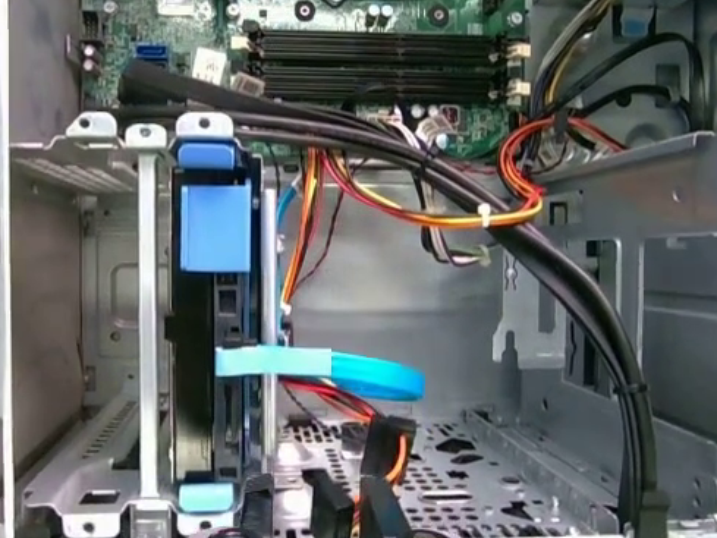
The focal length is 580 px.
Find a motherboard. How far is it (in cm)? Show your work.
Pixel: (374, 10)
Opposite edges: (84, 35), (524, 35)
Size in pixels = 524 - 84 = 440 px
True size ~ 24.2 cm
Distance from the camera = focal length * true size / size in pixels = 580 * 24.2 / 440 = 31.9 cm
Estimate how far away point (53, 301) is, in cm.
27.5
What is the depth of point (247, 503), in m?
0.16
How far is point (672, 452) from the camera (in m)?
0.21
